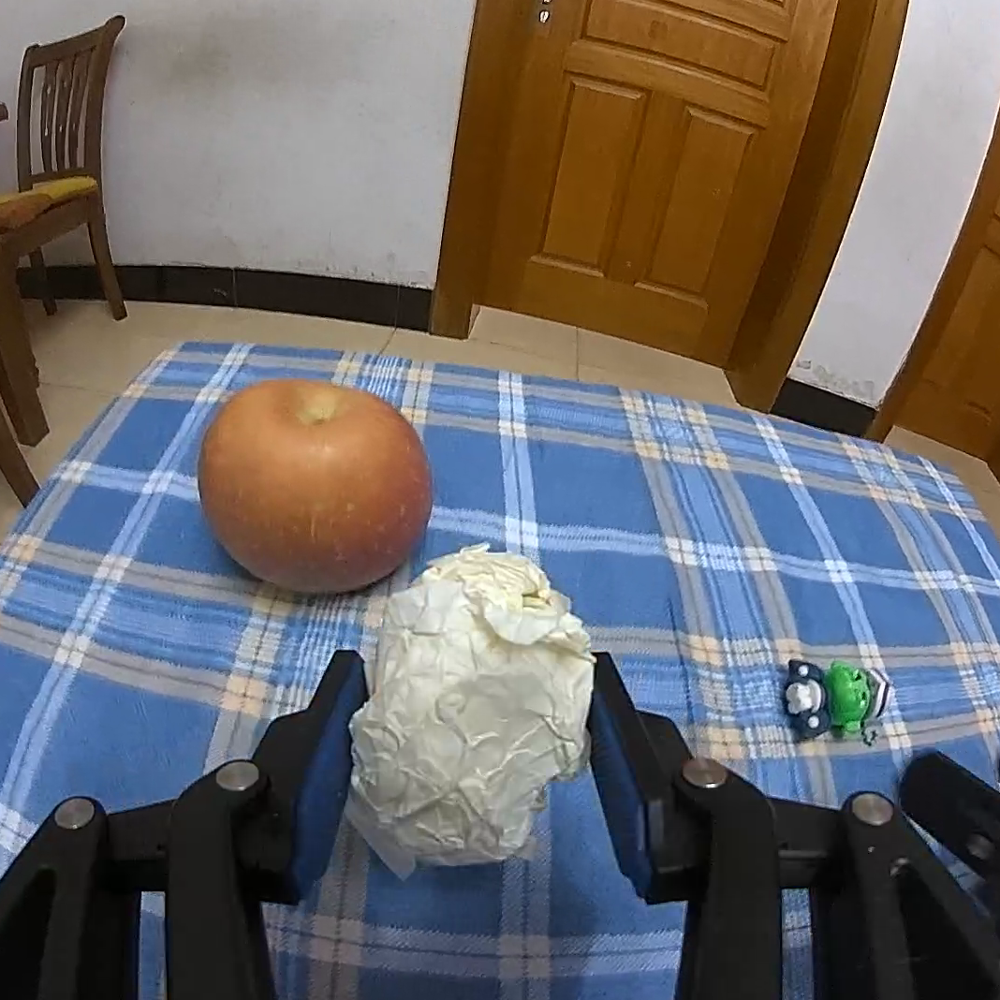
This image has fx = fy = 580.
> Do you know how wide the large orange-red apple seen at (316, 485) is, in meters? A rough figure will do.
0.07 meters.
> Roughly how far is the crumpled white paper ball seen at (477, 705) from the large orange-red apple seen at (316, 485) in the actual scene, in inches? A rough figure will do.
3 inches.
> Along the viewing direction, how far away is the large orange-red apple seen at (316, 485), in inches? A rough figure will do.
6 inches.
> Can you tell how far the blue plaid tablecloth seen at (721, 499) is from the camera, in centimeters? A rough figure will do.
25 centimeters.
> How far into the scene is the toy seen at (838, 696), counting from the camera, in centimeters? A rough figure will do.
17 centimeters.
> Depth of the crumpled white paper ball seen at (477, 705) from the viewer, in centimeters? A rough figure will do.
9 centimeters.
